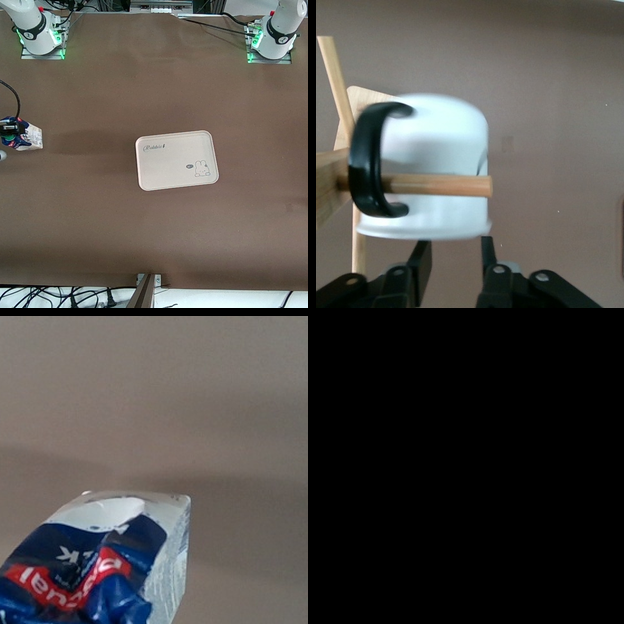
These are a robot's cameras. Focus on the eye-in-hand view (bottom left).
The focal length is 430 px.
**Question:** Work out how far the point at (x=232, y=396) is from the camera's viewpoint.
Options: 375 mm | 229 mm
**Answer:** 375 mm

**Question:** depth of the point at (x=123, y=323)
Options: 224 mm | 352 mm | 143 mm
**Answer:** 352 mm

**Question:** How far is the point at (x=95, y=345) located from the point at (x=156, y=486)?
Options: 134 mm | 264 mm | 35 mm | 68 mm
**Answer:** 134 mm

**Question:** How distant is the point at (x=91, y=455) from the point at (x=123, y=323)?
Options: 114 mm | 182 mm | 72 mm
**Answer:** 114 mm

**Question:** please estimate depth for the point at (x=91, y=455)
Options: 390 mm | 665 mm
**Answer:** 390 mm

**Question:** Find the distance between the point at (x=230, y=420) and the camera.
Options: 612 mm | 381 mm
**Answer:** 381 mm

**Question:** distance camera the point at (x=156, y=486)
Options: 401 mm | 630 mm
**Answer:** 401 mm

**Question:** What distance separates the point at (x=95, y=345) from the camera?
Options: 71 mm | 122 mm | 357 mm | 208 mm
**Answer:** 357 mm

